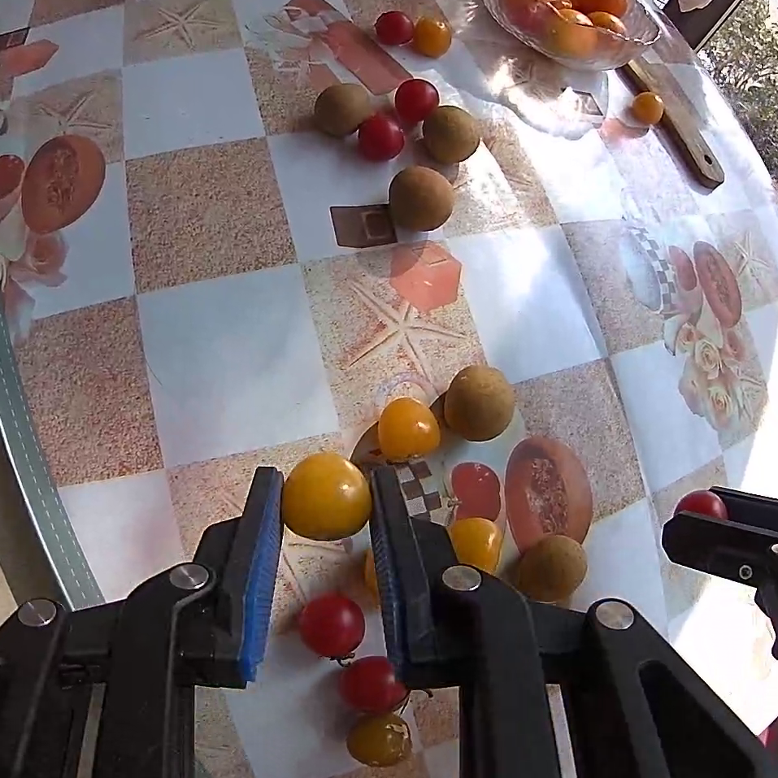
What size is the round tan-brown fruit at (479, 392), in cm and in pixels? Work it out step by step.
Physical size: about 2.6 cm
Edges: (479, 365), (479, 441)
Size in the image = 441 - 365 = 76 px
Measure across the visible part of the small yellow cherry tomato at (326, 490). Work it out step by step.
Physical size: about 2.1 cm
Edges: (326, 452), (326, 540)
Size in the image = 540 - 452 = 88 px
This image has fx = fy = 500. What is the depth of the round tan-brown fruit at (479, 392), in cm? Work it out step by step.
Distance from the camera = focal length * physical size / size in the image = 500 * 2.6 / 76 = 17.1 cm
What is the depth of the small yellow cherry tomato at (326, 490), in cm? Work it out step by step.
Distance from the camera = focal length * physical size / size in the image = 500 * 2.1 / 88 = 11.9 cm
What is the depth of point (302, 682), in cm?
14.9
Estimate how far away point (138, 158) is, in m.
0.197
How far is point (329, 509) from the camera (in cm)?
10.9
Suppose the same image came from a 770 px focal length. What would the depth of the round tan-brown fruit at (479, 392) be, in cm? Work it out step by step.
Distance from the camera = focal length * physical size / size in the image = 770 * 2.6 / 76 = 26.3 cm
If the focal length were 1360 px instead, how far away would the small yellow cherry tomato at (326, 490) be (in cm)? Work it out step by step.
Distance from the camera = focal length * physical size / size in the image = 1360 * 2.1 / 88 = 32.5 cm
